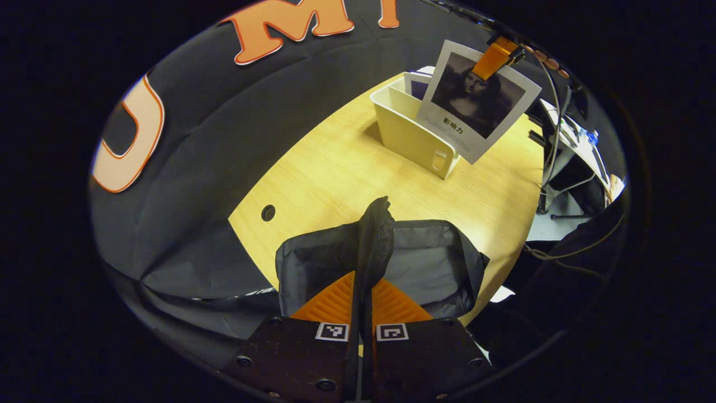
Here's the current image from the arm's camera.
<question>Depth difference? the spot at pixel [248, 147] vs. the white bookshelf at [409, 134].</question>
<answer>6.5 cm.</answer>
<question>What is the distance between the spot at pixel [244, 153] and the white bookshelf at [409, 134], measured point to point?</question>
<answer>49.2 cm.</answer>
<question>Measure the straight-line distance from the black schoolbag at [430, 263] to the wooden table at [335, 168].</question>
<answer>41.6 cm.</answer>
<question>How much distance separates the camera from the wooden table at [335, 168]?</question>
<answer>54.9 cm.</answer>
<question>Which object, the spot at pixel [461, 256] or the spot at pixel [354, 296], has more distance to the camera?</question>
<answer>The spot at pixel [461, 256].</answer>
